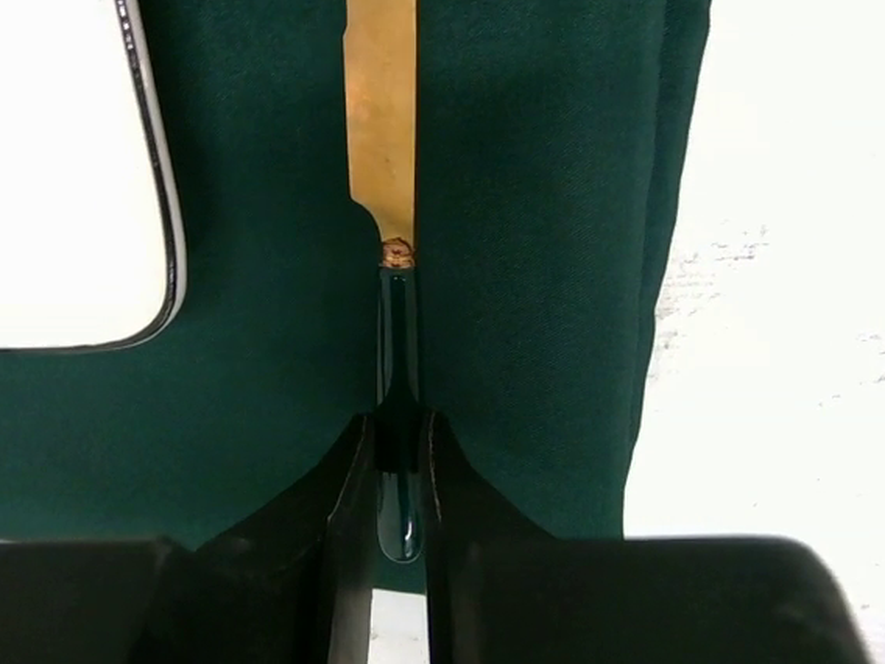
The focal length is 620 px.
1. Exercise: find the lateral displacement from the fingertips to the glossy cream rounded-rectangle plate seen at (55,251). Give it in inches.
3.3 inches left
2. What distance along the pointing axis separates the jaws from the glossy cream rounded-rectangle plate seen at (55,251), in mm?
About 32 millimeters
